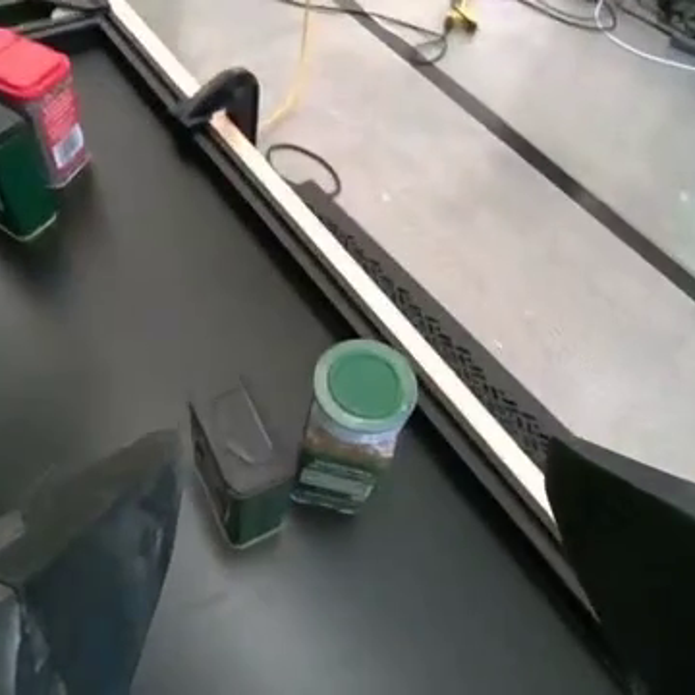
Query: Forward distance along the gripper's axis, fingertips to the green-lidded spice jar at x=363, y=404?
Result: Approx. 13.9 cm.
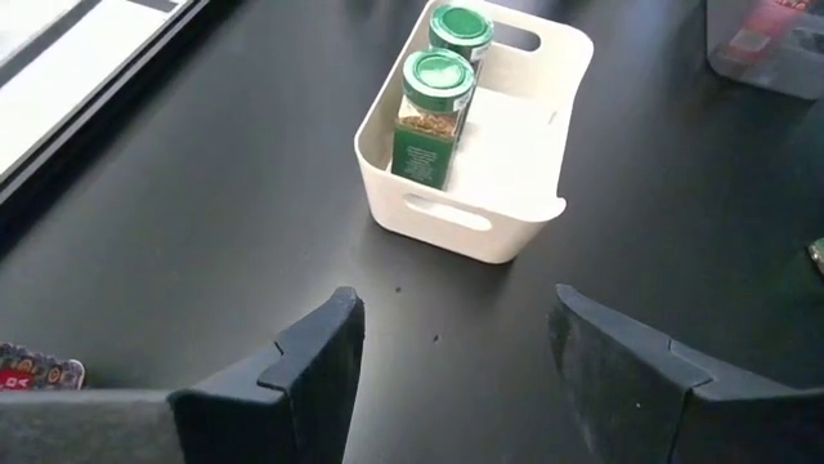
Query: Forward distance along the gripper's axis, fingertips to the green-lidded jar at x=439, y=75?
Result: Approx. 17.6 cm.
